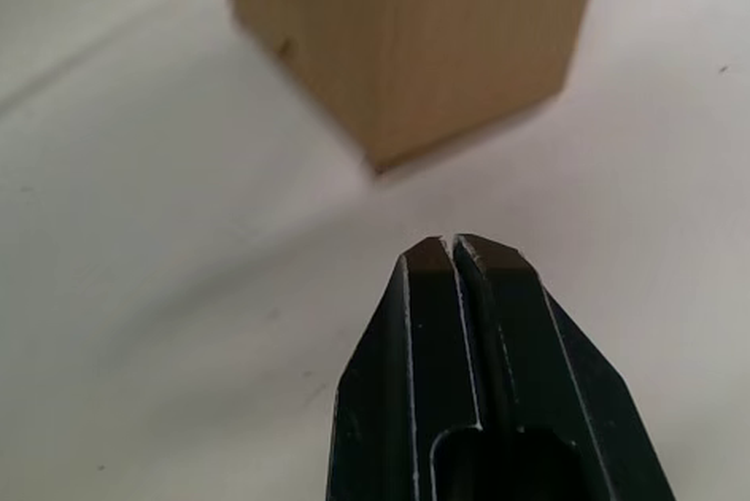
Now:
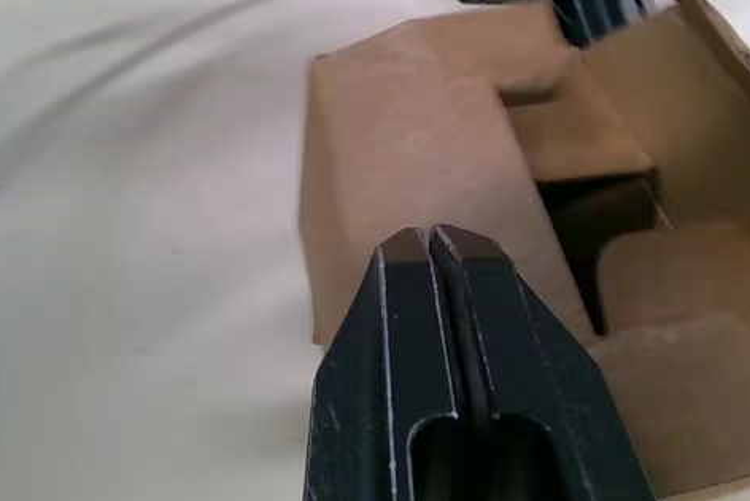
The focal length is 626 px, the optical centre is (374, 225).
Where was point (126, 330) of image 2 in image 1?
out of view
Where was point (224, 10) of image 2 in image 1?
out of view
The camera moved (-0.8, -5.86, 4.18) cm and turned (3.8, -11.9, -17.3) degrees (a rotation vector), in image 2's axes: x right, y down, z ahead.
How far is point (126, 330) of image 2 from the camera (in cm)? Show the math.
Same point in image 1: out of view, so can't triangulate
Depth by eye ≈ 15.7 cm
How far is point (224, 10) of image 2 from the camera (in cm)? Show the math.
Same point in image 1: out of view, so can't triangulate
Depth by eye ≈ 22.0 cm
